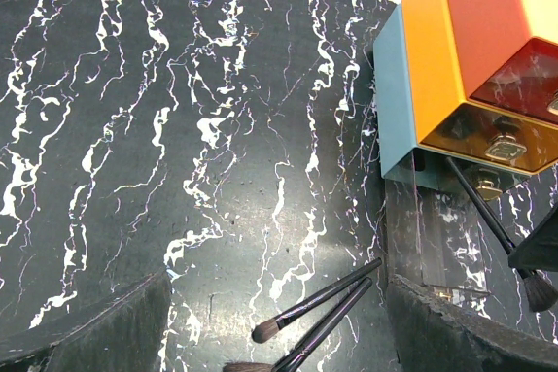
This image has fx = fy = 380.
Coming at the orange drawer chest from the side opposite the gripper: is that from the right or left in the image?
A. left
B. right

B.

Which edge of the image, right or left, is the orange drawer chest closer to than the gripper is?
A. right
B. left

A.

